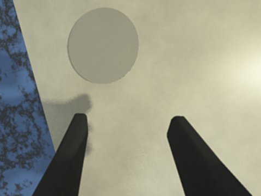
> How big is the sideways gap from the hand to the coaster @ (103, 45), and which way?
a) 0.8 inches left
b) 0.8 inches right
a
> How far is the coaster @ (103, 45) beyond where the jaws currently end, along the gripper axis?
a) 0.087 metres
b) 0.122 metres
b
